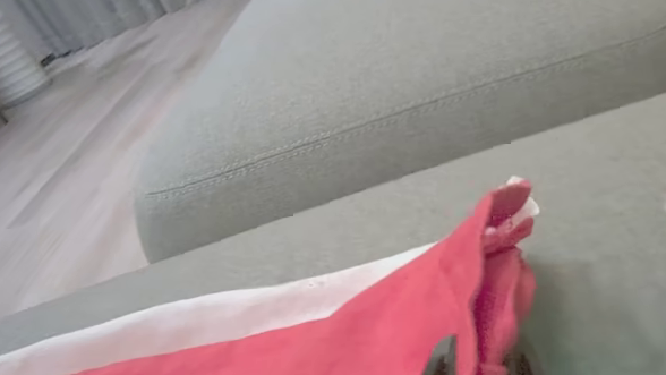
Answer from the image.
depth separation the surface at (x=326, y=133) to the surface at (x=74, y=214) (m) = 1.136
the surface at (x=594, y=147) camera depth (m) = 0.244
camera distance difference the surface at (x=219, y=19) vs the surface at (x=315, y=185) (m) = 2.487
depth reading for the surface at (x=364, y=156) (m) = 0.475
the surface at (x=332, y=14) observed depth (m) = 0.640
